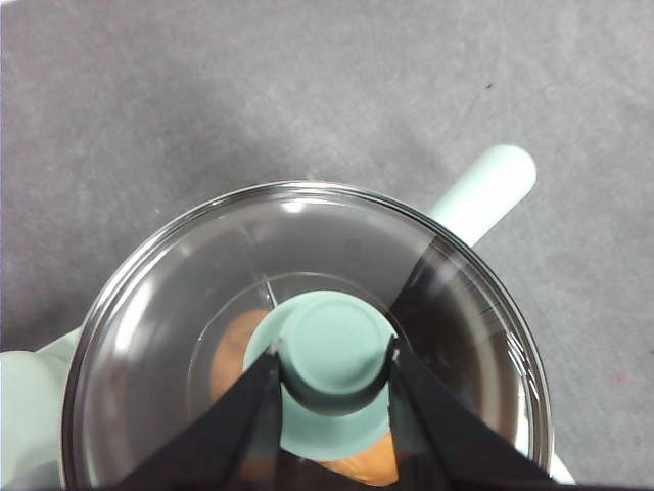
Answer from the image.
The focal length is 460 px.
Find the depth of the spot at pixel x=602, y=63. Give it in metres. 0.442 m from the camera.
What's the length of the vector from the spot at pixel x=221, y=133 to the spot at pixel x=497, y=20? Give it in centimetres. About 28.9 cm apart.
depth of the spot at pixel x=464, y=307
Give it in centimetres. Depth: 18.2 cm.
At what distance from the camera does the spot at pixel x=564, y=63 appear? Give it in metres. I'd say 0.437 m.
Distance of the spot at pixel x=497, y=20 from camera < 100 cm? Yes.
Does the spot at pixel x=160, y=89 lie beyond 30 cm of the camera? Yes.
